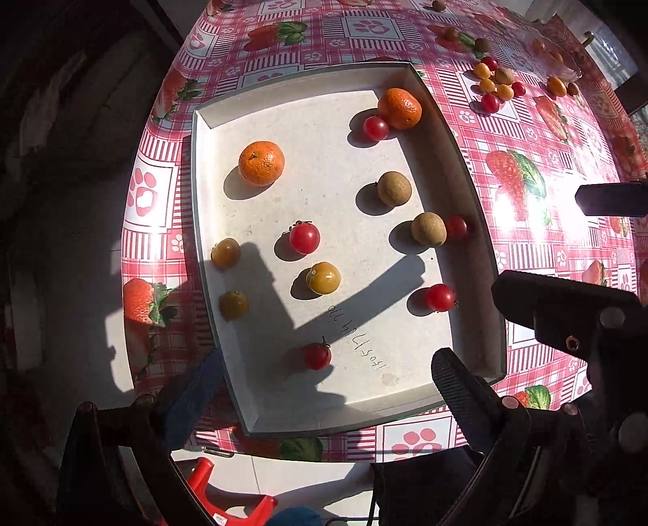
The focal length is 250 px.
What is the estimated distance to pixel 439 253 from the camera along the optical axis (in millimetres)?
186

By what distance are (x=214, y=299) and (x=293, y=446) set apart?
14.8cm

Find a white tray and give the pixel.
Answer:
(210, 170)

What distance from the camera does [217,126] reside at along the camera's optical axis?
0.205 metres

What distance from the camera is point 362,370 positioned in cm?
18.6

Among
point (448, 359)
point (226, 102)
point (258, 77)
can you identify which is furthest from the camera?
point (258, 77)

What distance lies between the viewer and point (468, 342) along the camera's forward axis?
0.182 m

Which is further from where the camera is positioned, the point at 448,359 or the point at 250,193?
the point at 250,193

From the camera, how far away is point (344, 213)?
7.54 inches

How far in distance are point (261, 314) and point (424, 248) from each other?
5.51 inches

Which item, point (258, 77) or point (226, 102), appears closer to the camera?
point (226, 102)

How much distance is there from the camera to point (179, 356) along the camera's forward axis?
19.5 cm

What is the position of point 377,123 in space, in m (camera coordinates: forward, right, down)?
(0.174, 0.042, -0.125)

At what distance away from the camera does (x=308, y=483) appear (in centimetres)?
75.4

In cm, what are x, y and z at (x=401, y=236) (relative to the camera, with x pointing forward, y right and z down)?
(18.8, 5.9, -3.1)

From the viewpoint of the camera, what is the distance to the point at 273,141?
20.0 centimetres

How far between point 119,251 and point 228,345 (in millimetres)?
1055

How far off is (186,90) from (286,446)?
1.296 ft
